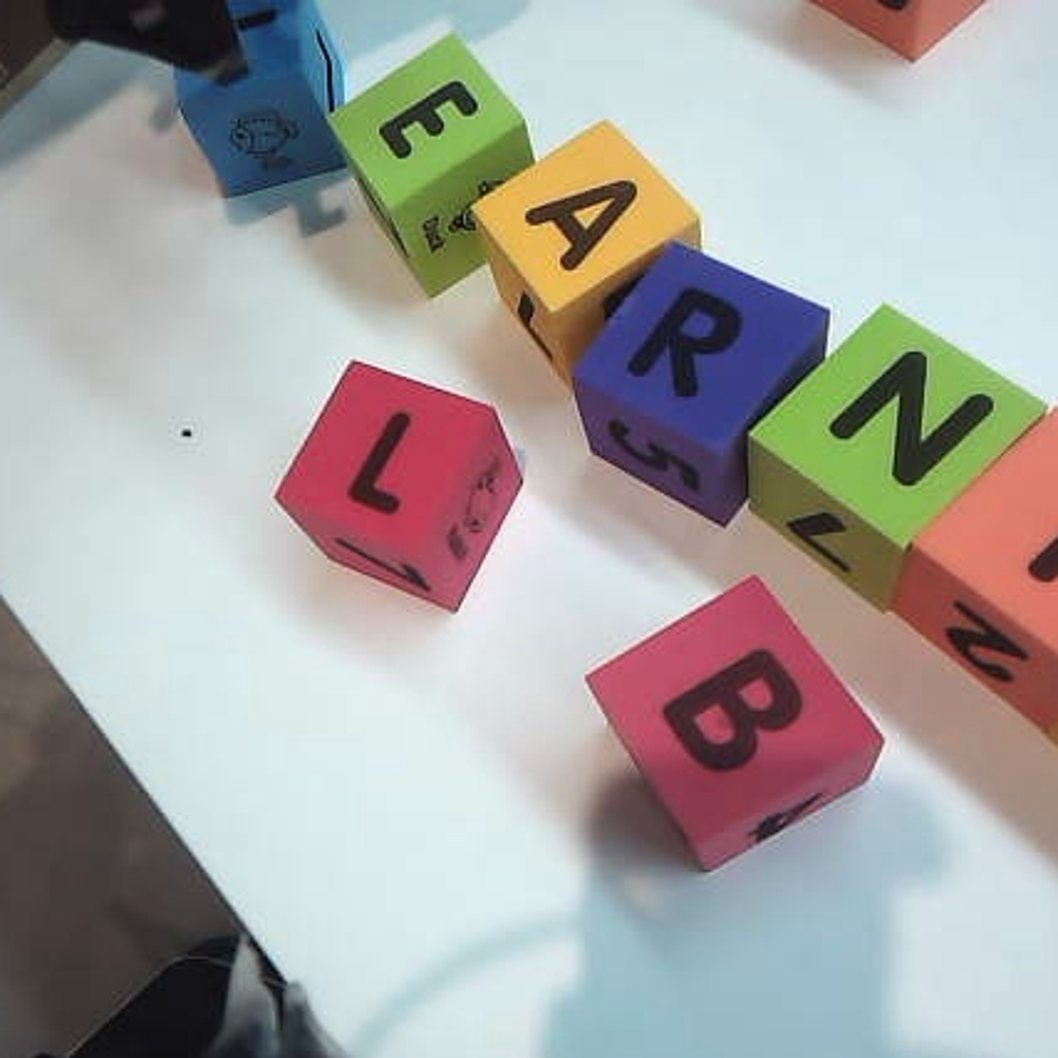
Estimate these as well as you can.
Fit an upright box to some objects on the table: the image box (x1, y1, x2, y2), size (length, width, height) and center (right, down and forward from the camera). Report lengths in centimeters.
green letter block: [748, 307, 1046, 610]; [5.5, 4.8, 5.1]; [9.4, -1.5, 32.7] cm
blue letter block: [575, 243, 830, 525]; [5.5, 5.3, 5.1]; [5.0, -3.8, 34.5] cm
red letter block: [278, 362, 520, 610]; [5.4, 5.2, 5.1]; [-3.7, -0.9, 35.0] cm

